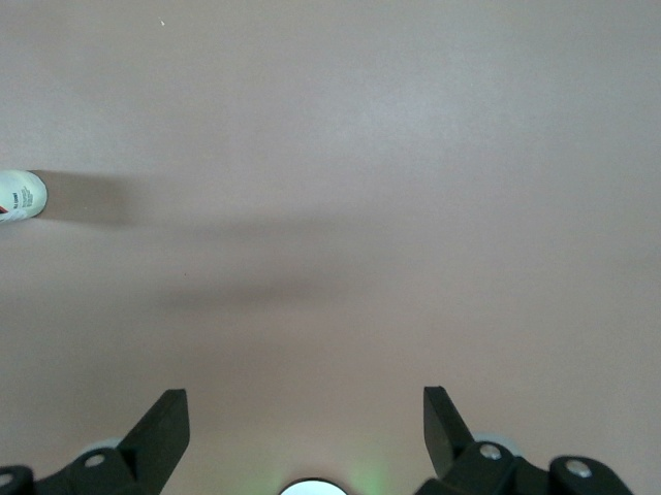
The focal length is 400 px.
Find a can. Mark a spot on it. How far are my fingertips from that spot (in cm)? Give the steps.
Where the fingertips would meet: pixel (306, 394), depth: about 16.4 cm
Can: pixel (21, 194), depth: about 53.9 cm
Forward = object depth - fingertip depth = 53.9 - 16.4 = 37.5 cm
Right of the fingertips: about -41.4 cm
Down from the fingertips: about -13.4 cm
Straight-line distance = sqrt(forward^2 + right^2 + down^2) = sqrt(37.5^2 + (-41.4)^2 + (-13.4)^2) = 57.4 cm
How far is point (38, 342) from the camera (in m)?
0.66
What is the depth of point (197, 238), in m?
0.62
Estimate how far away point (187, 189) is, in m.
0.60
